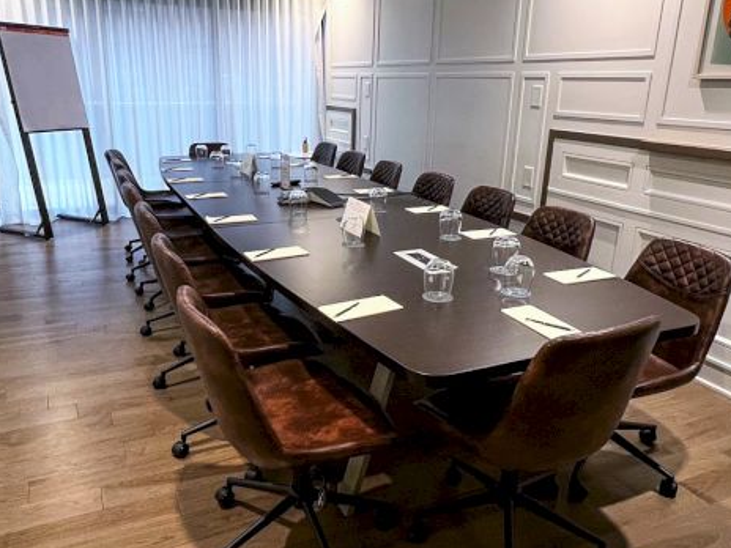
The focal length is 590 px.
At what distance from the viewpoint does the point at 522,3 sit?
12.8 ft

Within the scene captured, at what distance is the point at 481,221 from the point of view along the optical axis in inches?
115

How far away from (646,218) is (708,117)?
58 cm

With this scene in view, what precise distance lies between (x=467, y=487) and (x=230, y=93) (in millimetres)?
5278

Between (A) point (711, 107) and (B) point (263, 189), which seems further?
(B) point (263, 189)

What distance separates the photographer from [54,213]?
572 centimetres

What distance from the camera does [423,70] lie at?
5.01 metres

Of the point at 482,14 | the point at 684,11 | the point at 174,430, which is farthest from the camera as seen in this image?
the point at 482,14

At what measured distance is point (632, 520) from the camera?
2.02 m

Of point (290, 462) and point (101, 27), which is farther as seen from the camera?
point (101, 27)

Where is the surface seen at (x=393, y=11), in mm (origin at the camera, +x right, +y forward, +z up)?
(246, 5339, 2387)

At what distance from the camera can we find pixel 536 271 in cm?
214

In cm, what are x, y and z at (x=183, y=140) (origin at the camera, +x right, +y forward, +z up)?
(-196, 621, 143)

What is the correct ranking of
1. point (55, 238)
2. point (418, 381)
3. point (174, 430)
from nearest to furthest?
point (418, 381), point (174, 430), point (55, 238)

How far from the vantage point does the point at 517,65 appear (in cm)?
399

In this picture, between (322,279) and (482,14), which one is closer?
(322,279)

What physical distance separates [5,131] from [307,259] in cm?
454

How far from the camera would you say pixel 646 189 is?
10.4 feet

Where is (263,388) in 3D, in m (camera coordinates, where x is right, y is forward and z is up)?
(-0.32, 1.82, -0.36)

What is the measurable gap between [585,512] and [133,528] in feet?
5.00

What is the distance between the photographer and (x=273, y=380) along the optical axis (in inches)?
73.4

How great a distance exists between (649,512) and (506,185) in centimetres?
261

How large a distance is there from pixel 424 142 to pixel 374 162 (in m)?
0.92
